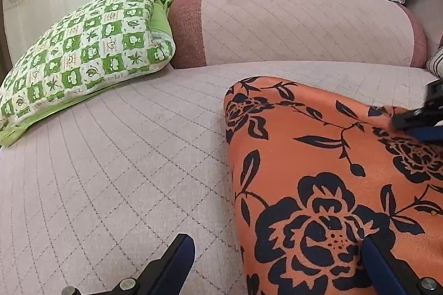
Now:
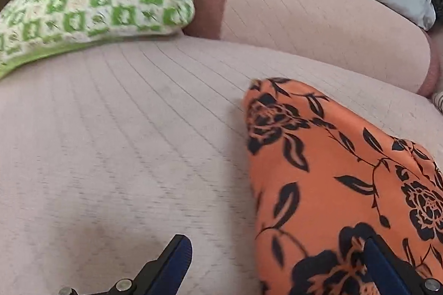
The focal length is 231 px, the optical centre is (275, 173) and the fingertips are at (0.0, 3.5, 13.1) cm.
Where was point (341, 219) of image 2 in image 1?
[301, 171]
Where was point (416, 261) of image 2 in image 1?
[408, 203]
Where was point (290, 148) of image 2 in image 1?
[253, 126]
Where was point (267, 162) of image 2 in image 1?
[236, 143]
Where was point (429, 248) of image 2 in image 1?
[427, 187]
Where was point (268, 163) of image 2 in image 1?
[236, 144]
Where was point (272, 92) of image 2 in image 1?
[243, 91]
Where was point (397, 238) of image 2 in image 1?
[375, 185]
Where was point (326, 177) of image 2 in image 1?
[286, 140]
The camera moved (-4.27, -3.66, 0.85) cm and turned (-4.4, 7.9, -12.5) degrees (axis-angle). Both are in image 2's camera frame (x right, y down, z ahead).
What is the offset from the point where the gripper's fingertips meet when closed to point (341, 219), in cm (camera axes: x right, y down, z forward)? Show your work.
Same point in image 1: (301, 171)
Lens distortion: small
Corrected for the turn = (301, 171) rotated by (4.4, -7.9, 12.5) degrees = (271, 156)
Shift in x = 271 − 341 = -70 px
Pixels from centre = 271 − 275 = -4 px
Depth = (focal length × move right − pixels from centre × move ahead) / shift = (231 × (-4.27) − (-4) × 0.85) / (-70) = (-986.37 − (-3.4)) / (-70) = -982.97 / (-70) = 14.0 cm
Right of the camera ≈ 4.1 cm
Down from the camera ≈ 2.9 cm
Offset = (right, down, depth) − fingertips = (4.1, 2.9, 14.0) − (0.0, 3.5, 13.1) = (4.1, -0.6, 0.9) cm
Would closing now pinch that exact spot? maybe
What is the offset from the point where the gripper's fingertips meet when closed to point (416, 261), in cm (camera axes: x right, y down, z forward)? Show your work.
Same point in image 1: (408, 203)
Lens distortion: too large to triangulate
Estimated depth ≈ 14.2 cm
Right of the camera ≈ 10.6 cm
Down from the camera ≈ 6.7 cm
Offset = (right, down, depth) − fingertips = (10.6, 6.7, 14.2) − (0.0, 3.5, 13.1) = (10.6, 3.2, 1.1) cm
Would closing now pinch that exact spot? no
